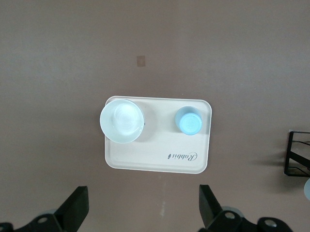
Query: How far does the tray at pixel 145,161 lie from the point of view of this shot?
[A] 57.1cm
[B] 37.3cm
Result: [A]
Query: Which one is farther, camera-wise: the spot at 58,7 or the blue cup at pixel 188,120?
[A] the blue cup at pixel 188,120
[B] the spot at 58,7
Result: [B]
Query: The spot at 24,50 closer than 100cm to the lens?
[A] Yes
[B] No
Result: [A]
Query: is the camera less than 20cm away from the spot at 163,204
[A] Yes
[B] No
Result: [B]
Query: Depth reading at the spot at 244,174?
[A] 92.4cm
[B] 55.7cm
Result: [B]
